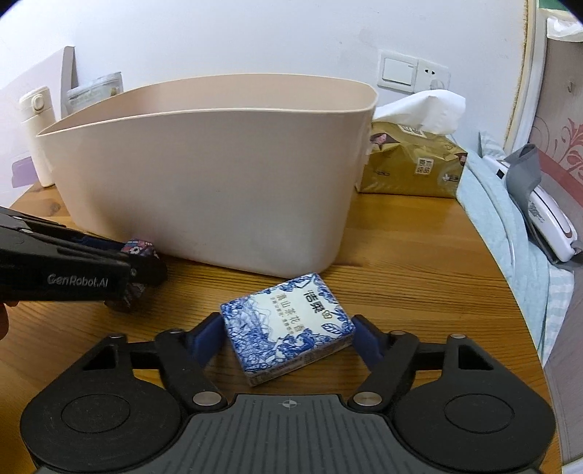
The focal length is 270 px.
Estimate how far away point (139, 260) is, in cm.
15.0
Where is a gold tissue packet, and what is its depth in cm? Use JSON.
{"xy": [412, 164], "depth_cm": 25.9}
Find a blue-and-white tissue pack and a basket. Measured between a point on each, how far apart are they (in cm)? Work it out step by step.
Blue-and-white tissue pack: pixel (288, 328), depth ≈ 12.7 cm
Basket: pixel (219, 175), depth ≈ 12.9 cm
Difference across the image ≈ 8.2 cm
Depth difference = 12.9 - 12.7 = 0.2 cm
Distance = sqrt(difference across the image^2 + depth difference^2) = sqrt(8.2^2 + 0.2^2) = 8.2 cm
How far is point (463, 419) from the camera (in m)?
0.04
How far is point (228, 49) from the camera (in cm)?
45.6
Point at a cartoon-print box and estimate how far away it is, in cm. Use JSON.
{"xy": [140, 246], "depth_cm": 17.0}
